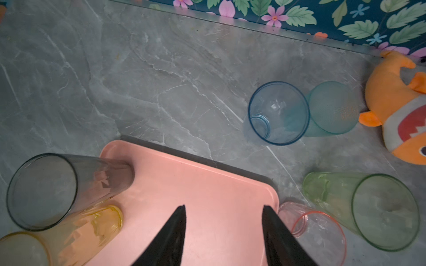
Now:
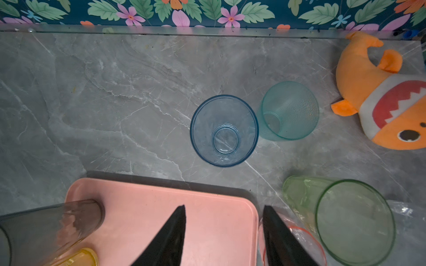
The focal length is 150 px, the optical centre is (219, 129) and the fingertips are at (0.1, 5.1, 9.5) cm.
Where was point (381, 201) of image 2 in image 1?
[410, 199]
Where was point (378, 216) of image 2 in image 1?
[405, 211]
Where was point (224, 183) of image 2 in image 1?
[249, 168]
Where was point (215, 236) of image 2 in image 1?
[236, 215]
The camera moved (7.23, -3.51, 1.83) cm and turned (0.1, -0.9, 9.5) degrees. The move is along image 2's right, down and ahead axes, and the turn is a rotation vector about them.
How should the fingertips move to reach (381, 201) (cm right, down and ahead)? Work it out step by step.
In image 1: (410, 199)
Lens distortion: small
With the camera's turn undone = (410, 199) rotated by (-0.1, 0.9, -9.5) degrees = (426, 167)
Shift in x = 426 − 381 = 45 px
Pixels from centre = 426 − 219 = 207 px
Depth = (focal length × move right − pixels from centre × move ahead) / shift = (150 × 7.23 − 207 × 1.83) / 45 = (1084.5 − 378.81) / 45 = 705.69 / 45 = 15.7 cm
Right of the camera ≈ 17.1 cm
Down from the camera ≈ 7.0 cm
Offset = (right, down, depth) − fingertips = (17.1, 7.0, 15.7) − (0.1, 5.1, 9.5) = (17.0, 1.9, 6.2) cm
Would closing now pinch that exact spot? no
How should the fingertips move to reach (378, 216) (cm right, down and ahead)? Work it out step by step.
In image 1: (405, 211)
Lens distortion: small
With the camera's turn undone = (405, 211) rotated by (-0.1, 0.9, -9.5) degrees = (423, 180)
Shift in x = 423 − 378 = 45 px
Pixels from centre = 423 − 219 = 204 px
Depth = (focal length × move right − pixels from centre × move ahead) / shift = (150 × 7.23 − 204 × 1.83) / 45 = (1084.5 − 373.32) / 45 = 711.18 / 45 = 15.8 cm
Right of the camera ≈ 16.8 cm
Down from the camera ≈ 8.7 cm
Offset = (right, down, depth) − fingertips = (16.8, 8.7, 15.8) − (0.1, 5.1, 9.5) = (16.7, 3.6, 6.3) cm
Would closing now pinch that exact spot? no
